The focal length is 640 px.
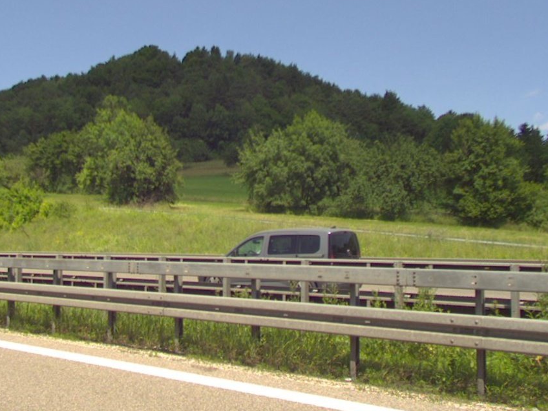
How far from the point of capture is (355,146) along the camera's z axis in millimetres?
77796

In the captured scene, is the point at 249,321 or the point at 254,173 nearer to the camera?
the point at 249,321

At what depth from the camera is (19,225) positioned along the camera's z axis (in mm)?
51047

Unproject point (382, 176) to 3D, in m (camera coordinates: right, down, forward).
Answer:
(10.12, -2.62, 64.24)

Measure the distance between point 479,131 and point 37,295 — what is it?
58.8m

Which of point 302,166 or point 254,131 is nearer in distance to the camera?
point 302,166

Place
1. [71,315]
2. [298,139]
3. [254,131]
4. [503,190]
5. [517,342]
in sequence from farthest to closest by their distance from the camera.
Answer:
[254,131]
[298,139]
[503,190]
[71,315]
[517,342]

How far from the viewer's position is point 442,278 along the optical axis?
6.69 meters

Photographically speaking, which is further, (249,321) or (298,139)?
(298,139)

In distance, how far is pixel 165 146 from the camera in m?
69.8

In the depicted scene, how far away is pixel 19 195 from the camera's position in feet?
174

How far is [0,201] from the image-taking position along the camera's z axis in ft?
193

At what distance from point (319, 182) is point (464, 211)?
13366 millimetres

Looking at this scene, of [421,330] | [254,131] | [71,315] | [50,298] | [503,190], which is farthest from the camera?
[254,131]

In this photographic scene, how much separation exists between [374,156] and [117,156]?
2696cm

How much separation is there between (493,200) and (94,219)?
115 ft

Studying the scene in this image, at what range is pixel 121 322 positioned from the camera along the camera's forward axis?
935 centimetres

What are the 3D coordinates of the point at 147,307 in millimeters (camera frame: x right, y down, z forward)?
(-1718, 1336, 8547)

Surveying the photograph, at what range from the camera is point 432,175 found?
63740 millimetres

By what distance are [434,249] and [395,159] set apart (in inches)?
2043

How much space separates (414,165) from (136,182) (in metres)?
27.8

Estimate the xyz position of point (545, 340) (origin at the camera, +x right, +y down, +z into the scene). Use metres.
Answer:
(2.31, 1.15, 5.99)

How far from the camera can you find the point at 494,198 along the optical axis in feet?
199
